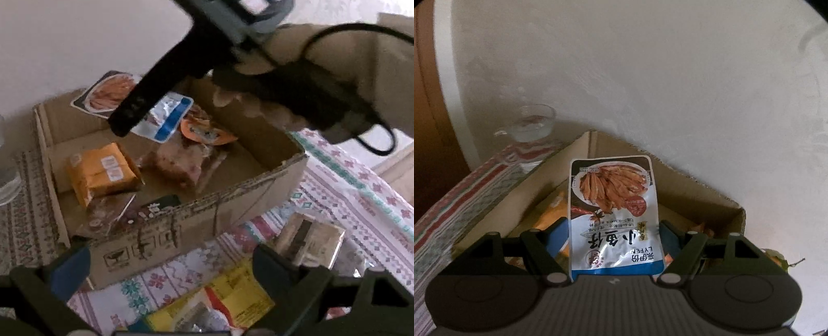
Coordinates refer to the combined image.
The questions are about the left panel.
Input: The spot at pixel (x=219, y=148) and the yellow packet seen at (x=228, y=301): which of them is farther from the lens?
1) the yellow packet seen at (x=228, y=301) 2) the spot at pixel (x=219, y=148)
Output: 2) the spot at pixel (x=219, y=148)
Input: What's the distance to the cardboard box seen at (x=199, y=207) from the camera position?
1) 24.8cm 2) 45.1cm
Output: 1) 24.8cm
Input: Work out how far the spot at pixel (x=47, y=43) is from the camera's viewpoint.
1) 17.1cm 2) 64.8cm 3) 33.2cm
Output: 3) 33.2cm
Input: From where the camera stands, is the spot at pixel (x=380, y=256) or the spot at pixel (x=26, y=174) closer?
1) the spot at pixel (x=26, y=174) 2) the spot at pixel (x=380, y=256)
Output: 2) the spot at pixel (x=380, y=256)
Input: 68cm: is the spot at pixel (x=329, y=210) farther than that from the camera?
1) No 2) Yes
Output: 1) No
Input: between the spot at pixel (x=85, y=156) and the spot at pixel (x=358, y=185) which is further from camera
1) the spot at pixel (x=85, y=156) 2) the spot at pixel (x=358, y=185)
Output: 2) the spot at pixel (x=358, y=185)
